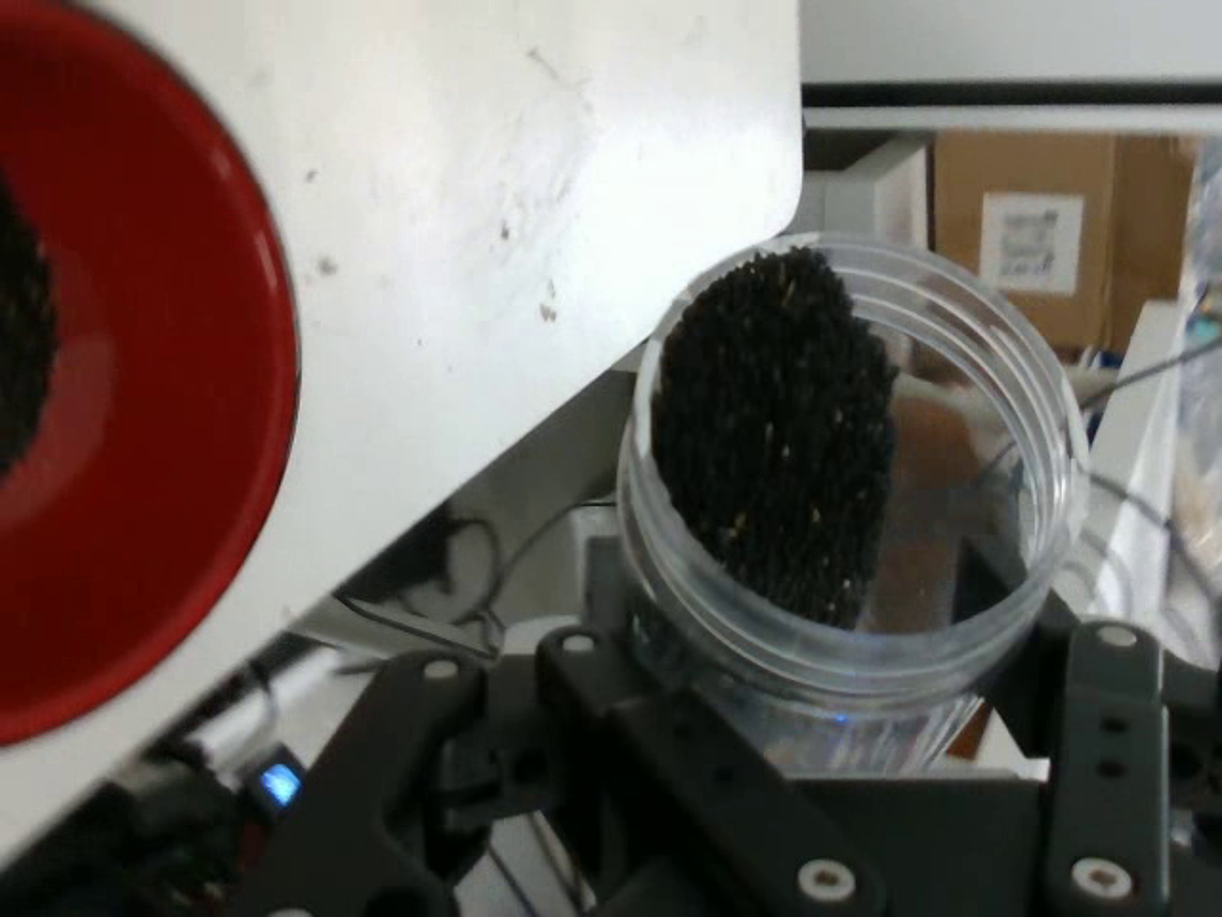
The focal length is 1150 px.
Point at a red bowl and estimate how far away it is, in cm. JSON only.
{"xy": [182, 438], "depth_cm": 30.2}
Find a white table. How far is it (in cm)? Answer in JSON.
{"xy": [535, 211], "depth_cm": 48.0}
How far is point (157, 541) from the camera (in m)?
0.293
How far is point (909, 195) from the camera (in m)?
1.159
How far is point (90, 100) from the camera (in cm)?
25.4
